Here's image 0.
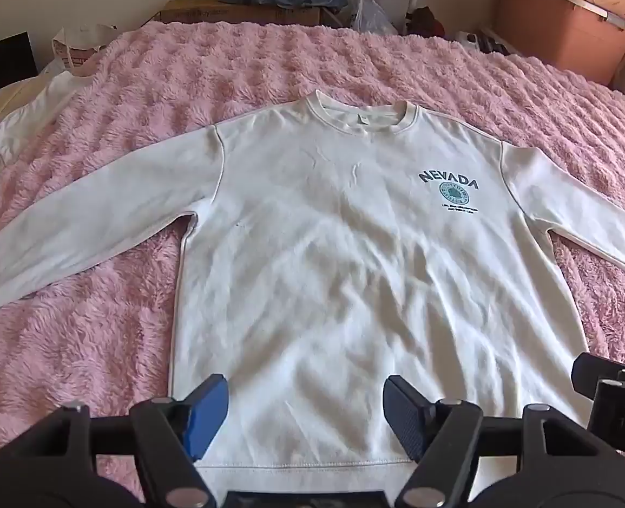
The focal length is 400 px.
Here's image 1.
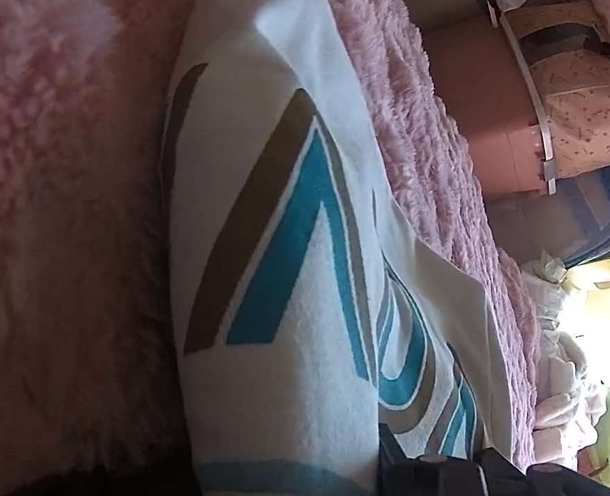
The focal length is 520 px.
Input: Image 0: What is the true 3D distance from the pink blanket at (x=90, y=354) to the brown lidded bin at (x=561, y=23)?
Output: 1.759 m
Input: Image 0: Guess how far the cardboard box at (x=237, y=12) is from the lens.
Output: 1.479 m
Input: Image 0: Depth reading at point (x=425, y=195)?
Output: 0.548 m
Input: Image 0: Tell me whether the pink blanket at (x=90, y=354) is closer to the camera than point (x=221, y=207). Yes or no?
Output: yes
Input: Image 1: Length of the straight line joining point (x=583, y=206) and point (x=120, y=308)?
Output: 1.909 m
